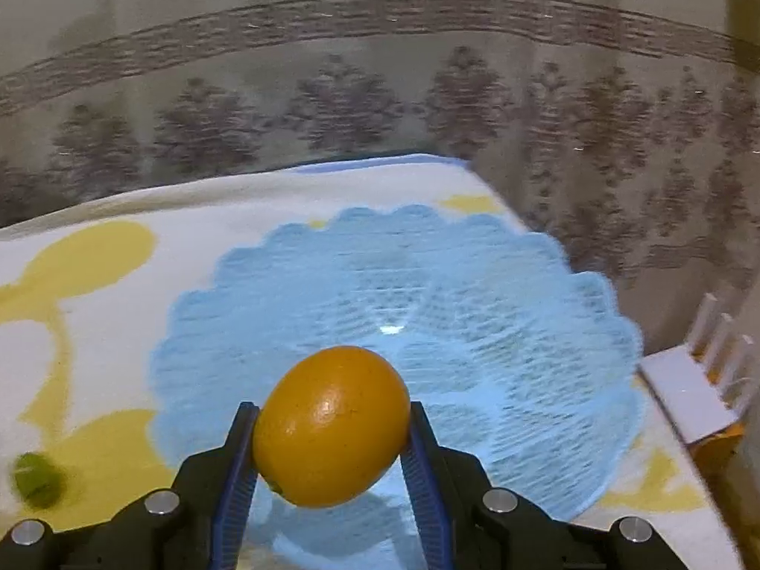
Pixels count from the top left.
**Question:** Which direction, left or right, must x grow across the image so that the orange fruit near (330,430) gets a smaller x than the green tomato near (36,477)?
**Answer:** left

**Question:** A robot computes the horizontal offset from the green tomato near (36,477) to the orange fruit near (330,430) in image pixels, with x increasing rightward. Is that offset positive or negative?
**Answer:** positive

